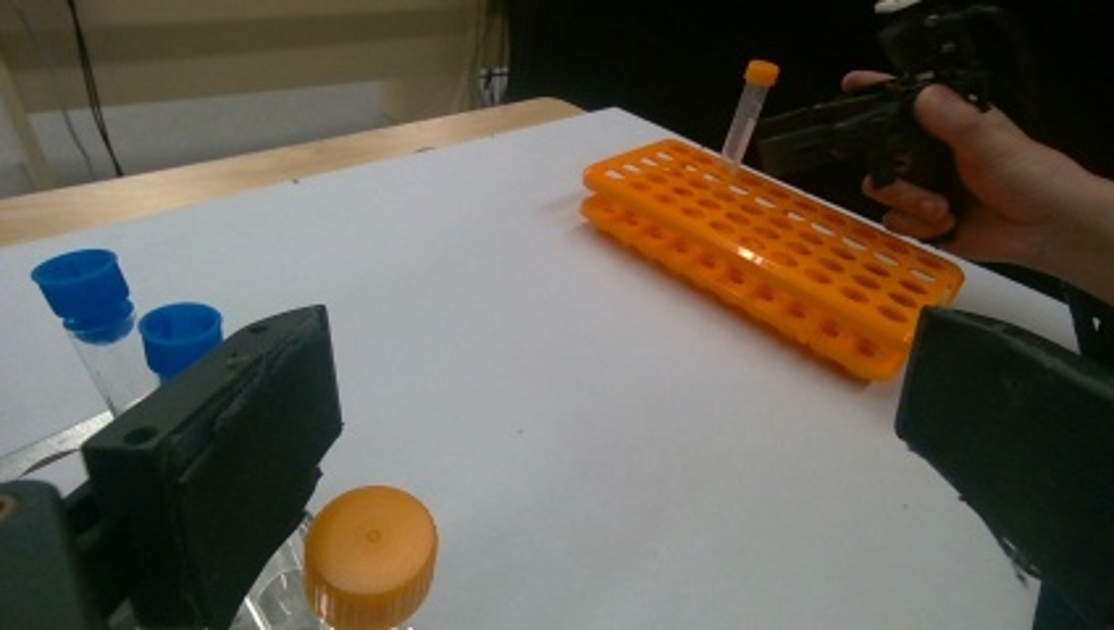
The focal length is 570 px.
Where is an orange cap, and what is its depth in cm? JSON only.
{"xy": [374, 531], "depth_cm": 9.4}
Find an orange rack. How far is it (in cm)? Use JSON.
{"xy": [786, 255], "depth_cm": 35.7}
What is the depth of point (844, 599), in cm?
23.4
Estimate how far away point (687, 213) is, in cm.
39.0
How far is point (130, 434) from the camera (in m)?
0.056
